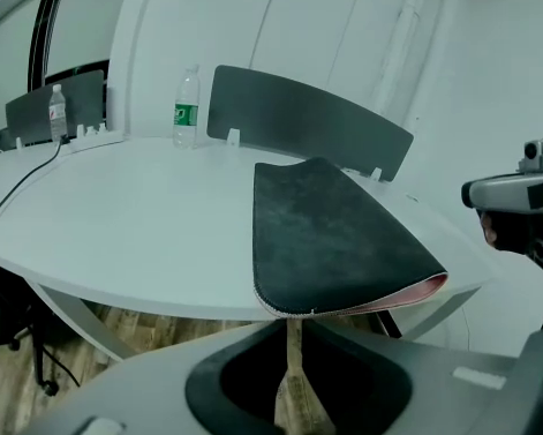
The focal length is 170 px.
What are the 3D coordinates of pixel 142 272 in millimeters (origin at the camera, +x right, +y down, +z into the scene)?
(-109, 43, 125)

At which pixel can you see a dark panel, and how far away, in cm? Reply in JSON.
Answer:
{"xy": [308, 114], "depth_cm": 55.4}

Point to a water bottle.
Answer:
(186,110)

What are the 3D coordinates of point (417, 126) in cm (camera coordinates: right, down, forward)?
(63.2, -43.3, 58.7)

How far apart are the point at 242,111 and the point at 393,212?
1.802 ft

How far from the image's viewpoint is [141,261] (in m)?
0.134

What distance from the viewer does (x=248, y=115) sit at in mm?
548

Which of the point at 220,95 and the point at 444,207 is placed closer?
the point at 220,95

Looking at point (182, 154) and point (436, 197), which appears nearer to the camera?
point (182, 154)

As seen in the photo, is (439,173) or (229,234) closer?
(229,234)

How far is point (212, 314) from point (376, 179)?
0.799 meters

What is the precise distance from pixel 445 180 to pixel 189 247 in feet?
3.328

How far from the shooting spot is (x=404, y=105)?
2.028 ft

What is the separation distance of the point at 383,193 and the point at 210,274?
0.618m

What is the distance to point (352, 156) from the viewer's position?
2.106ft

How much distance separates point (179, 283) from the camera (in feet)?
0.414

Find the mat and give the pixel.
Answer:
(329, 241)

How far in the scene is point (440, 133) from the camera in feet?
1.982

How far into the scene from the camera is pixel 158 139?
1.761ft

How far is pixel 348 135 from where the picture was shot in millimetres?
595
